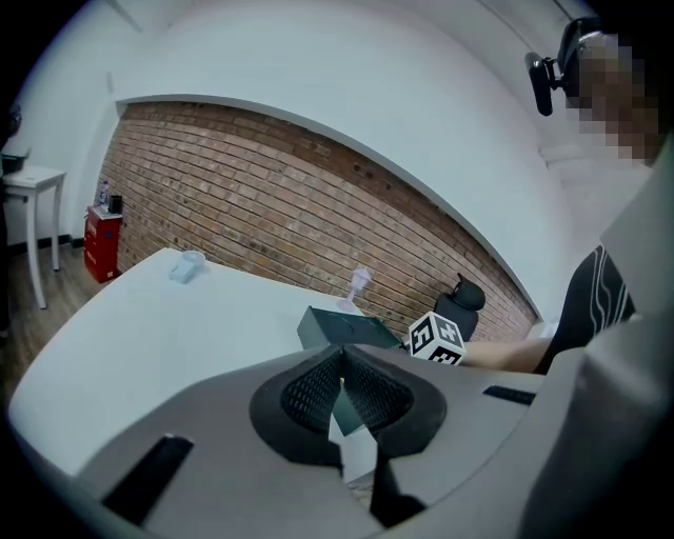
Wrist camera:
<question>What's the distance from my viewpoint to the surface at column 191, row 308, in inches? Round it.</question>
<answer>10 in</answer>
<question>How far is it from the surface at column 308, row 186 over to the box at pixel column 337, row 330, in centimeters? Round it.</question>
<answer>67 cm</answer>
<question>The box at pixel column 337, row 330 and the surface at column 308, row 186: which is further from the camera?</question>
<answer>the surface at column 308, row 186</answer>
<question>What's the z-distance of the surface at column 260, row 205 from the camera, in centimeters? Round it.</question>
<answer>71 cm</answer>
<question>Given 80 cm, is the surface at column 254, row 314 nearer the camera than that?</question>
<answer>yep</answer>
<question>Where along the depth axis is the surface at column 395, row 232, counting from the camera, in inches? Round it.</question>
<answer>32 in</answer>
